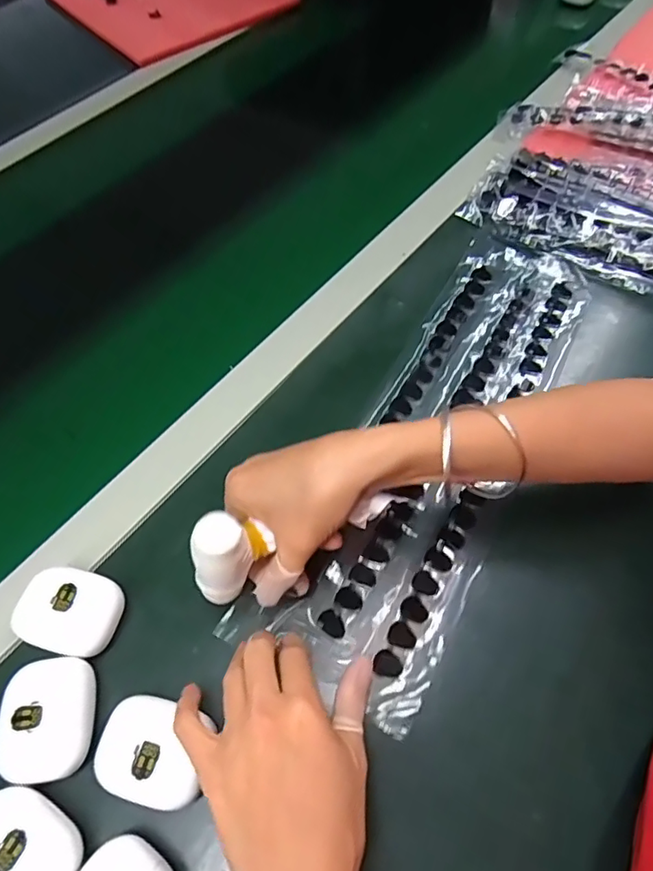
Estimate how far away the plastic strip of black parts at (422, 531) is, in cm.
40.1
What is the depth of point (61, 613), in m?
0.31
